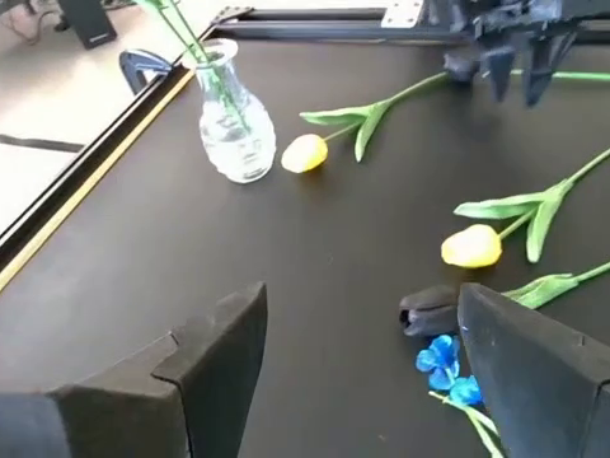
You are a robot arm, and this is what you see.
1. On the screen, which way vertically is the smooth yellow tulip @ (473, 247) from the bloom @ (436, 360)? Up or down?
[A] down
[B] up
[B]
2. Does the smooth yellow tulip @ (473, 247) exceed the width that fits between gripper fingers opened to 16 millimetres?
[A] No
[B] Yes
[B]
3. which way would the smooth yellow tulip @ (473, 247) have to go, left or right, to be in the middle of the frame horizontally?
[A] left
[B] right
[A]
